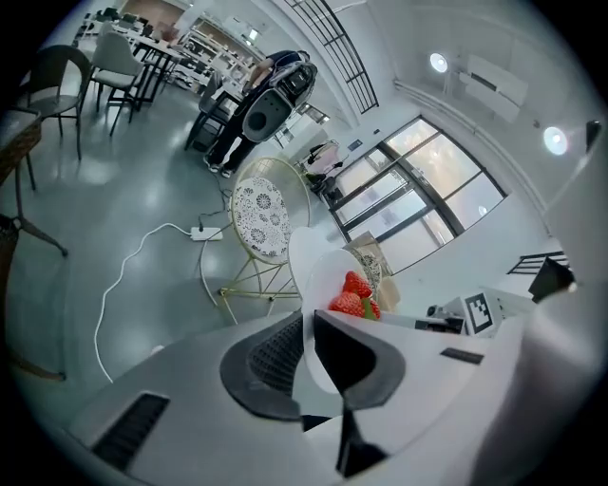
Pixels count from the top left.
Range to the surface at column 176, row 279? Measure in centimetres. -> 62.9 centimetres
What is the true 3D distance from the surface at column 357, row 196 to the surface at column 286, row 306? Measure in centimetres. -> 387.2 centimetres
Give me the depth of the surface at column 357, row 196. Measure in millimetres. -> 4073 millimetres
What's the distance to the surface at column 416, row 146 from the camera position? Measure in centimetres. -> 313.3 centimetres
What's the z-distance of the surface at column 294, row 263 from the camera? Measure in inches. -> 16.8 inches
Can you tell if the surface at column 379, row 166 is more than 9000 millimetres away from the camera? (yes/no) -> No
